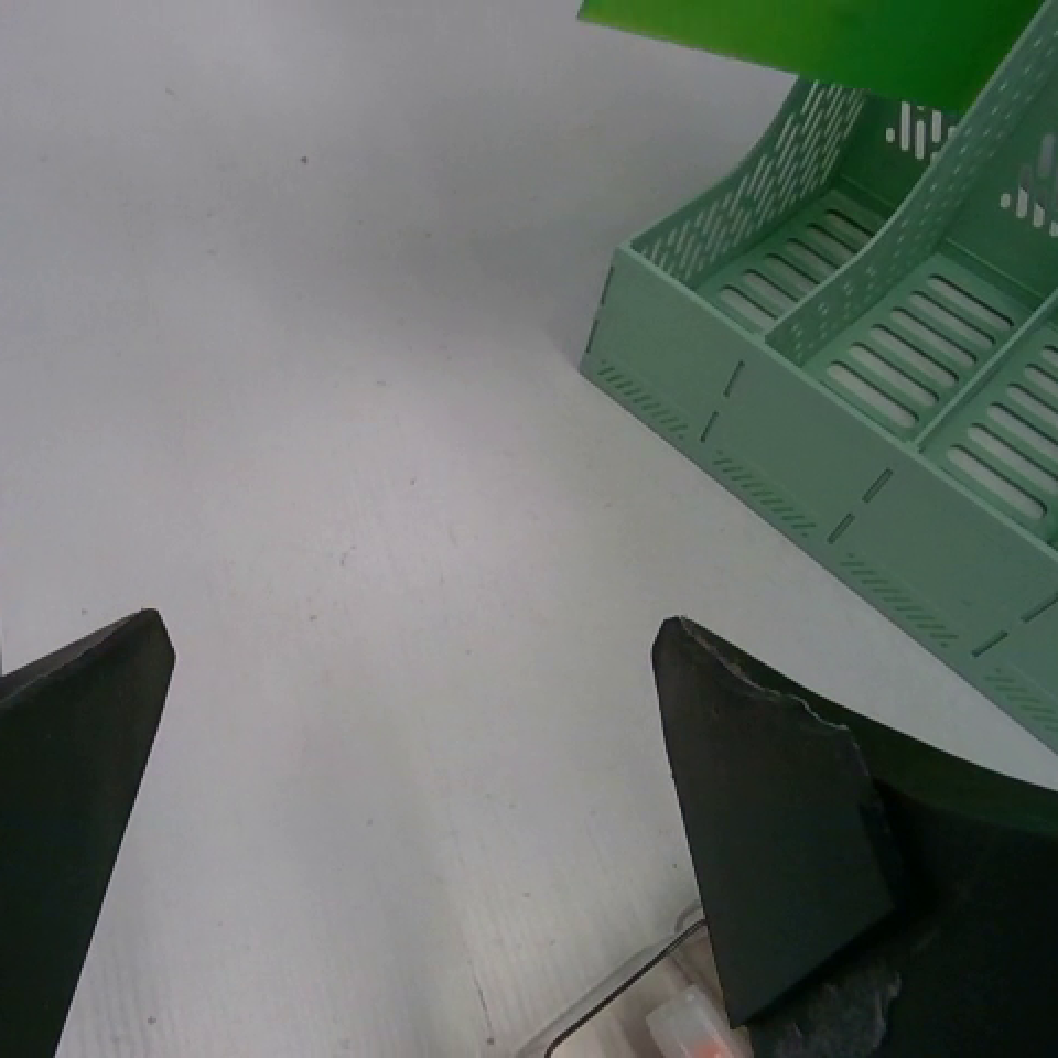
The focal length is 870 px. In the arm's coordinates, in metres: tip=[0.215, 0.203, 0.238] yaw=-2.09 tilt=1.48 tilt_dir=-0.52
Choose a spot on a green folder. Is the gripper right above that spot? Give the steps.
Green folder: pixel (929, 54)
Where the gripper would land: (374, 904)
Offset right in the image ≈ 0.232 m
Offset up in the image ≈ 0.342 m
Image right, in the arm's axes = (cos(yaw), sin(yaw)) = (cos(-2.09), sin(-2.09)) = (-0.496, -0.868)
Image up, in the arm's axes = (-sin(yaw), cos(yaw)) = (0.868, -0.496)
Move = offset right * image right + offset up * image up = 0.232 * (-0.496, -0.868) + 0.342 * (0.868, -0.496) = (0.182, -0.371) m
Target = tip + move = (0.215, 0.203) + (0.182, -0.371) = (0.397, -0.168) m
Length of the move = sqrt(0.182^2 + (-0.371)^2) = 0.413 m
Lined up (within 0.02 m)? 0.413 >= 0.02, so no
